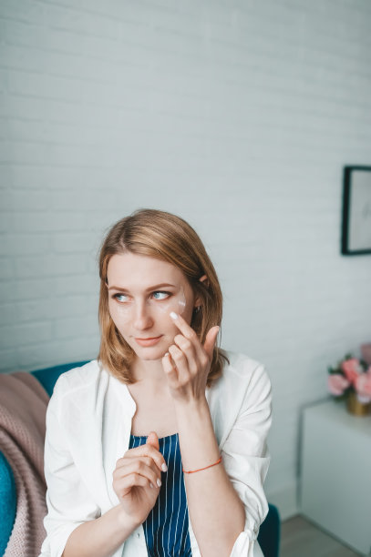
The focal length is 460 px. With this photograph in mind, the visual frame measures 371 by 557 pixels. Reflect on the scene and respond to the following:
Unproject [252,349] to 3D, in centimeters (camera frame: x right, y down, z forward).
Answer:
(33, 35, 226)

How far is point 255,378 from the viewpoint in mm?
1254

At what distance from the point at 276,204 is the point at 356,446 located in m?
1.22

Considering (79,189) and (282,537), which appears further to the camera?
(282,537)

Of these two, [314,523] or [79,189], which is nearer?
[79,189]

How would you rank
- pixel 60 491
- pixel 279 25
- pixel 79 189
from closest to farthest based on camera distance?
pixel 60 491 → pixel 79 189 → pixel 279 25

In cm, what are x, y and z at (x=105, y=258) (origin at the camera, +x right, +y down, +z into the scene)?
(-19, -5, 109)

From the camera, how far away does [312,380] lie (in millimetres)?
2537

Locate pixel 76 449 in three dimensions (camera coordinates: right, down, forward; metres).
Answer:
(-0.26, 0.41, 1.10)

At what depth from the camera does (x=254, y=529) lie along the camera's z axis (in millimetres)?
1059

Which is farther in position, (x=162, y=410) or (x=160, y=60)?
(x=160, y=60)

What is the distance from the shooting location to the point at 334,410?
2432 millimetres

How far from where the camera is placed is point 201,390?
0.98 meters

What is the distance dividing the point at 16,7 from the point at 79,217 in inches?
28.9

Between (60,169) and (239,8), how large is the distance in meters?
1.12

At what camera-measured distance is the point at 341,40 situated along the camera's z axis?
2393 millimetres

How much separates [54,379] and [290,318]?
1310mm

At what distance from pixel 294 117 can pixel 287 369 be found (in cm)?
129

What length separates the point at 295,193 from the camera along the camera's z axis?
232 cm

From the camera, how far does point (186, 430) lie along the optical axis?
974 mm

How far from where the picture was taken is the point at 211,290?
1169 mm

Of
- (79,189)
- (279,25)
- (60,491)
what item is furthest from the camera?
(279,25)

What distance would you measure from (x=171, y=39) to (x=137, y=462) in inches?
64.8
